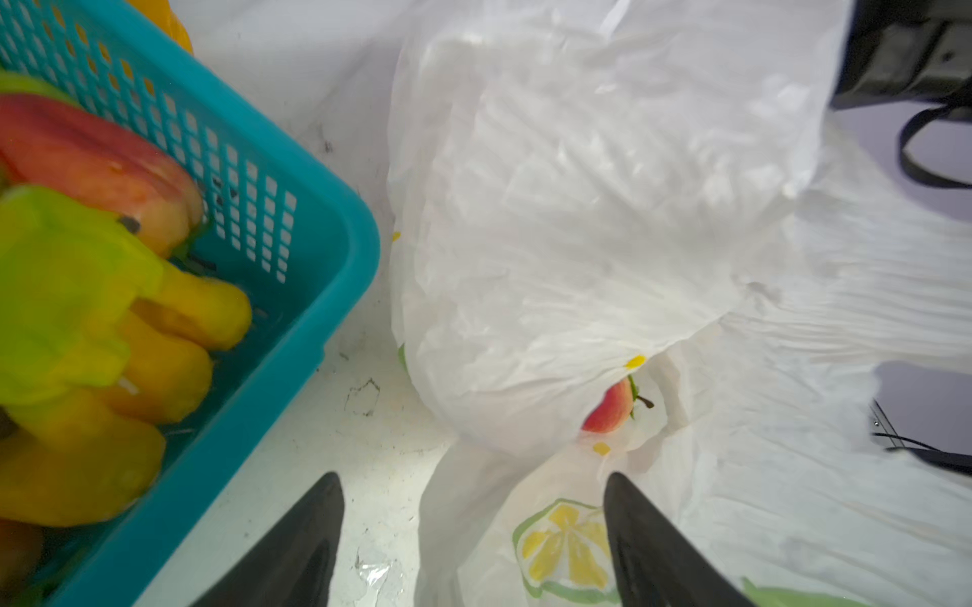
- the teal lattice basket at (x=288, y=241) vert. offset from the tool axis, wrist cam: Up 3.0 centimeters
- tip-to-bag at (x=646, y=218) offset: Right 4.5 centimeters, then up 6.5 centimeters, then forward 2.6 centimeters
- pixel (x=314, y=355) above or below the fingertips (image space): Above
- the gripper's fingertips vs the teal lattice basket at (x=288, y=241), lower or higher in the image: Lower
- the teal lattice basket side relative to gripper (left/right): Left
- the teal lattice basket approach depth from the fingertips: 12.1 centimeters
